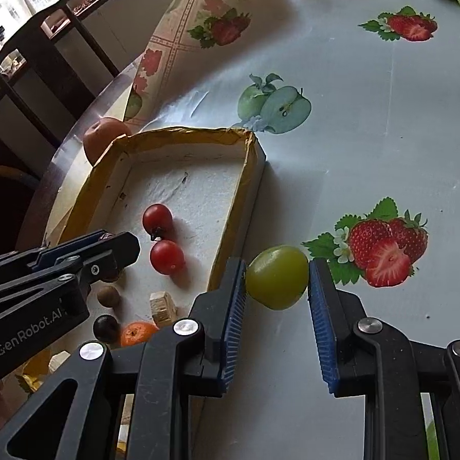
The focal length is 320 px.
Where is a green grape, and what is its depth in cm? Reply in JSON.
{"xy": [278, 276], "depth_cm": 11.8}
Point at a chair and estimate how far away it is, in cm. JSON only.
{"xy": [46, 48], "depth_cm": 84.4}
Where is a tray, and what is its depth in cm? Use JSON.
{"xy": [241, 202], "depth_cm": 25.0}
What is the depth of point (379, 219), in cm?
23.9
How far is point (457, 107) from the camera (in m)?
0.26
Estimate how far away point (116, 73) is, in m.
1.10
